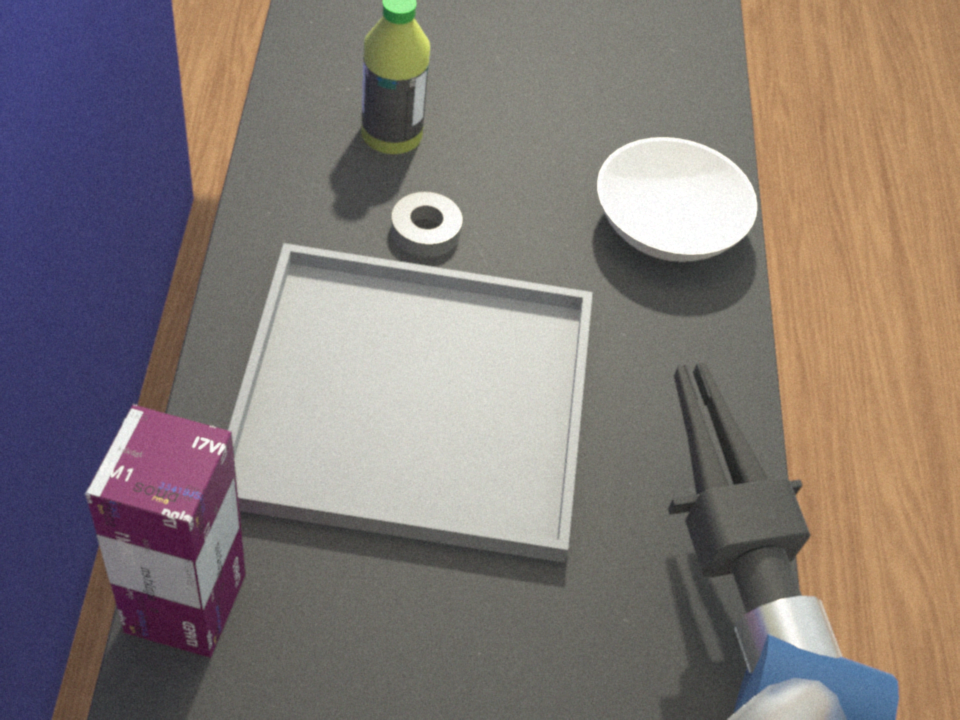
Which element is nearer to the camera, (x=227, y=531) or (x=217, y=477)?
(x=217, y=477)

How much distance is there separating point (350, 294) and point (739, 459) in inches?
15.52

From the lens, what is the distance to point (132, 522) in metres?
0.815

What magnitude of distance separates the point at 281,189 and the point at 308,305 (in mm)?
149

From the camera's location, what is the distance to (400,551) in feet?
3.351

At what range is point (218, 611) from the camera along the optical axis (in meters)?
0.936

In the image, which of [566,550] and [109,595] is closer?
[566,550]

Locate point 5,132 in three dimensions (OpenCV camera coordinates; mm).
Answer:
(-468, -224, 1280)

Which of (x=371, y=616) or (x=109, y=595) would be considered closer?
(x=371, y=616)

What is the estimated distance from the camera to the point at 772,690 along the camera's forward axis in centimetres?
82.7

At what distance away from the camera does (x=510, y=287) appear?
1174 mm

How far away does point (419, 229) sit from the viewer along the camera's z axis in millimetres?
1205

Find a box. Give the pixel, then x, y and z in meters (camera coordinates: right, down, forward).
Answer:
(170, 528), at (-0.193, 0.105, 0.808)

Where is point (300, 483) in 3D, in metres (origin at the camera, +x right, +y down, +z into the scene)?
(-0.145, 0.100, 1.047)

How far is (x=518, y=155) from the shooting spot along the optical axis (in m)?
1.305

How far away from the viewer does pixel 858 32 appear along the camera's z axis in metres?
2.744

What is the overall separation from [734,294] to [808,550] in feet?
2.814

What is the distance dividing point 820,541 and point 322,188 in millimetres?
1078
